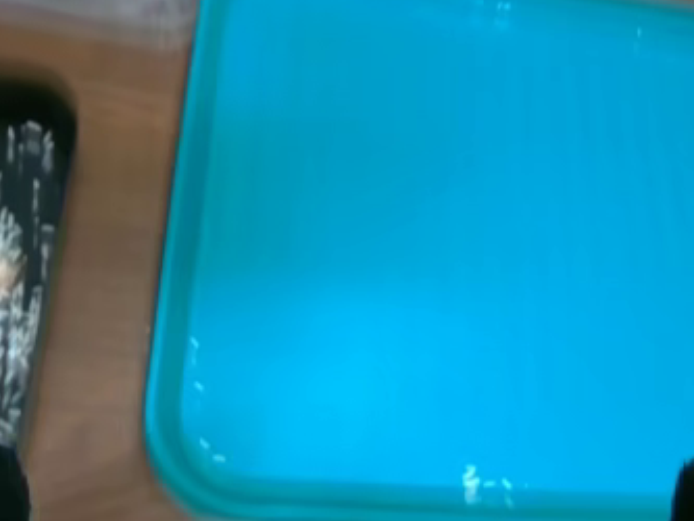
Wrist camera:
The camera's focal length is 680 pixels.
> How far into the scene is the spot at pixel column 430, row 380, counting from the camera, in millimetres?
323
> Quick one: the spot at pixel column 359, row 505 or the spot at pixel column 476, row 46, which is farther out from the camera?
spot at pixel column 476, row 46
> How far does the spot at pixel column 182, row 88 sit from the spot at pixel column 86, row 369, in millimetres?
145
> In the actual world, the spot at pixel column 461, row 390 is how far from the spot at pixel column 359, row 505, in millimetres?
73
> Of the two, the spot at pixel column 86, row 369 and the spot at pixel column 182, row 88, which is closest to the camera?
spot at pixel column 86, row 369
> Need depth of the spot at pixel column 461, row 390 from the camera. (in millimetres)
325
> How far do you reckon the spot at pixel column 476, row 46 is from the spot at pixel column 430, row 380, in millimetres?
192
